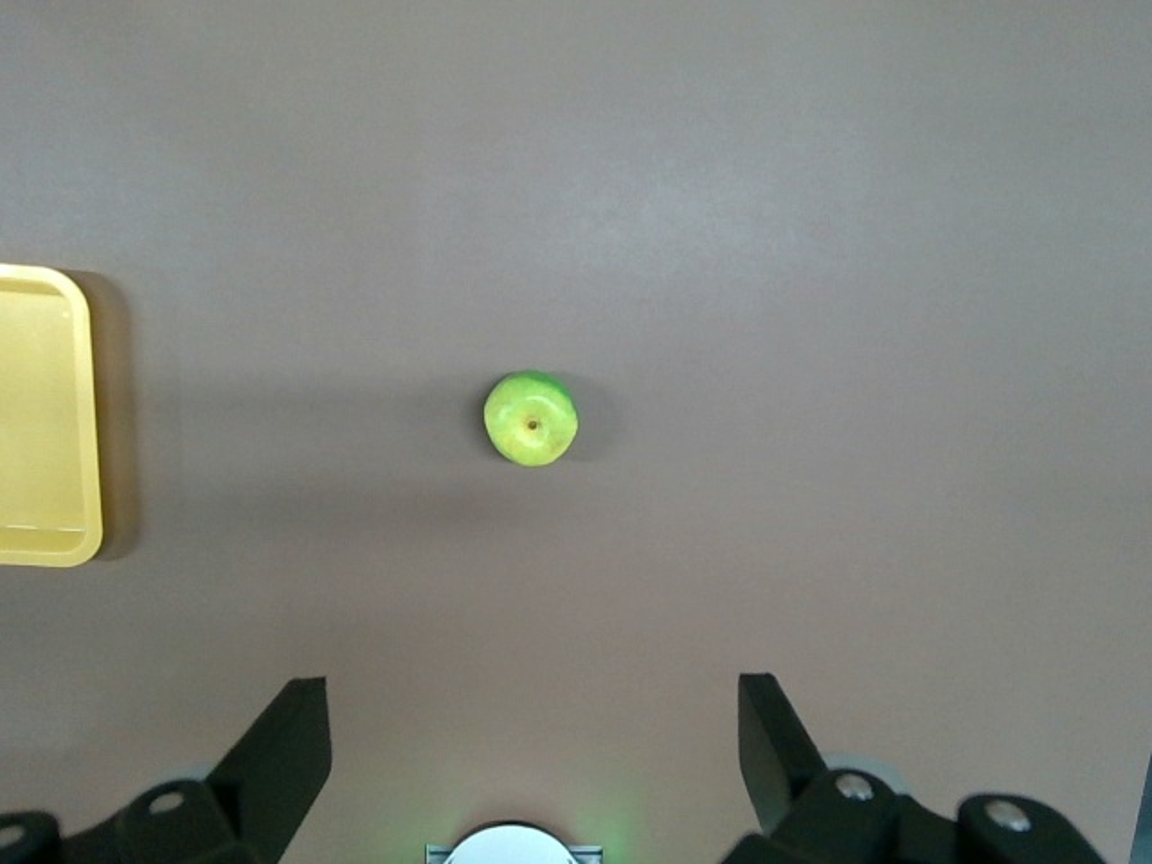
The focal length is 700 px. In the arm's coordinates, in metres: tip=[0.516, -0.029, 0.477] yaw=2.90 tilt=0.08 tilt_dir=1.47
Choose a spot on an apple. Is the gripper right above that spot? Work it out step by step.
Apple: pixel (533, 420)
Spot straight below the gripper: (556, 410)
Error right in the picture ≈ -0.018 m
Error up in the picture ≈ -0.009 m
Picture right, in the arm's axes = (cos(yaw), sin(yaw)) = (cos(2.90), sin(2.90)) = (-0.971, 0.239)
Picture up, in the arm's axes = (-sin(yaw), cos(yaw)) = (-0.239, -0.971)
Move = error right × picture right + error up × picture up = -0.018 × (-0.971, 0.239) + (-0.009) × (-0.239, -0.971) = (0.020, 0.004) m
New position = tip + move = (0.516, -0.029) + (0.020, 0.004) = (0.536, -0.025) m
Length of the move = √(0.020² + 0.004²) = 0.02040 m
Lined up (within 0.02 m)? 0.02040 ≥ 0.02, so no
